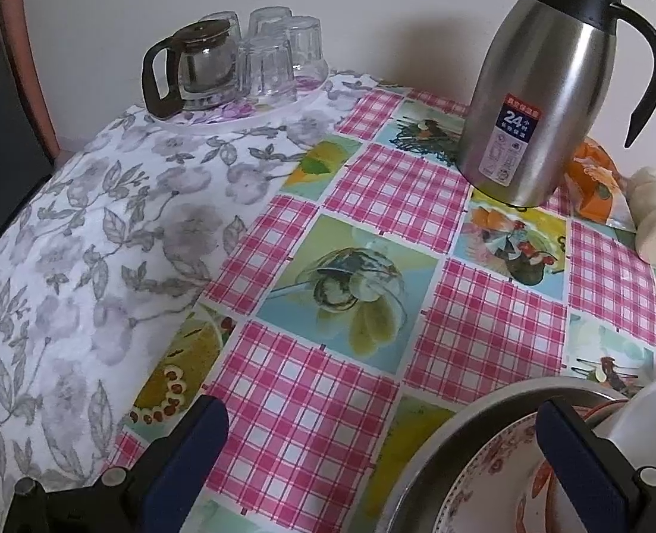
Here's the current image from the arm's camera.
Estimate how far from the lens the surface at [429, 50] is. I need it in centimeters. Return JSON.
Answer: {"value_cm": 45.2}
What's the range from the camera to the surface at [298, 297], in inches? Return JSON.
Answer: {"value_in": 11.2}
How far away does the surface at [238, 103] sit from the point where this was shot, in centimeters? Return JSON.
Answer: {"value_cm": 43.2}
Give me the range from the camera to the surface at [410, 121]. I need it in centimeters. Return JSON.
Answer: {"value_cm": 43.3}
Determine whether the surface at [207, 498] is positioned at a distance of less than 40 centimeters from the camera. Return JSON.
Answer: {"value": true}
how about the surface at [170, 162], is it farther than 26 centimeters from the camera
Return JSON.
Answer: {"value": true}
